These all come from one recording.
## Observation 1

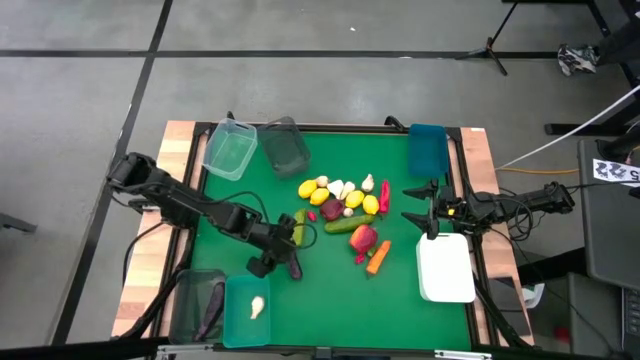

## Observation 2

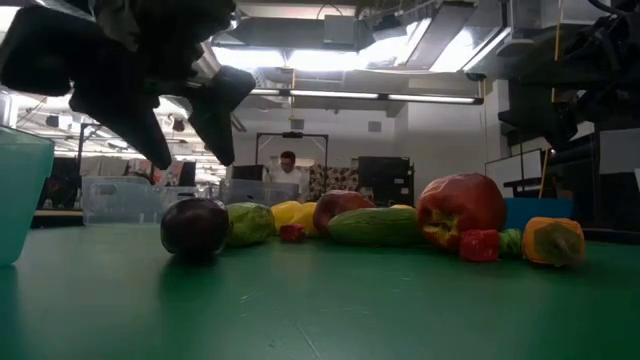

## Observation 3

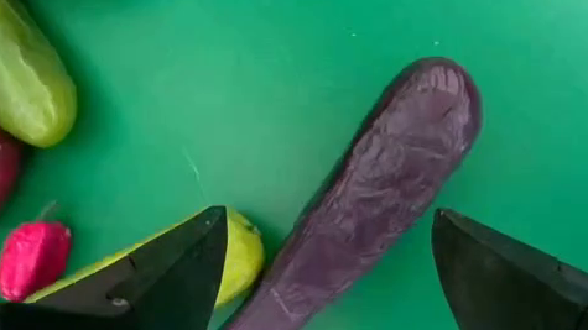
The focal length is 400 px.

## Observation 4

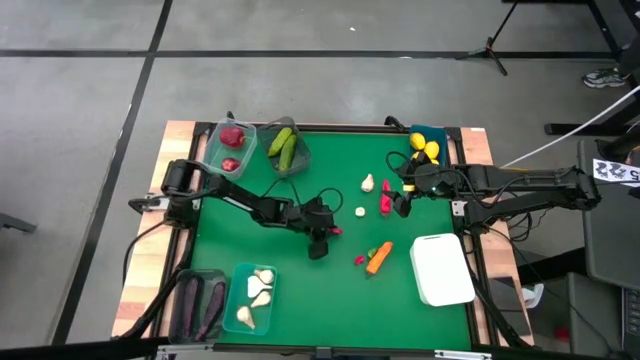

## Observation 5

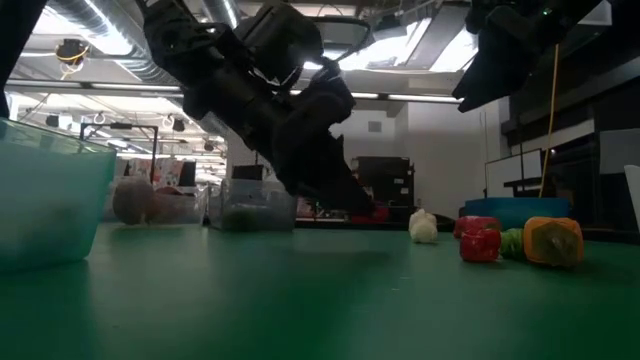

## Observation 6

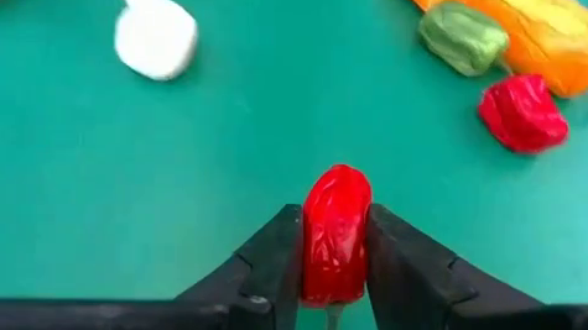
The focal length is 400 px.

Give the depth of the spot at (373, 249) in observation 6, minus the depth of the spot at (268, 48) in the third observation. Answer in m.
-0.105 meters
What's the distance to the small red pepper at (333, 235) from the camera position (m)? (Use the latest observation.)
0.098 meters
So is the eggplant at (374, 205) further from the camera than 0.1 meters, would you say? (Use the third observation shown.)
Yes
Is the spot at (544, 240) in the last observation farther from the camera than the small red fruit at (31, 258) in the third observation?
No
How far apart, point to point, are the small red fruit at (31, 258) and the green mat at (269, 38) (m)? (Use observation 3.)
0.152 meters
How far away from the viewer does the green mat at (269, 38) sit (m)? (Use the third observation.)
0.199 meters
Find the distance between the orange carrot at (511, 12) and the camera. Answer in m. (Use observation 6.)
0.178 meters
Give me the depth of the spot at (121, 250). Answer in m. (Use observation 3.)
0.195 meters
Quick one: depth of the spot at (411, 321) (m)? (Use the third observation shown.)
0.169 meters
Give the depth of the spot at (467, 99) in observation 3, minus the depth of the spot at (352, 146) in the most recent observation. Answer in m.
-0.024 meters
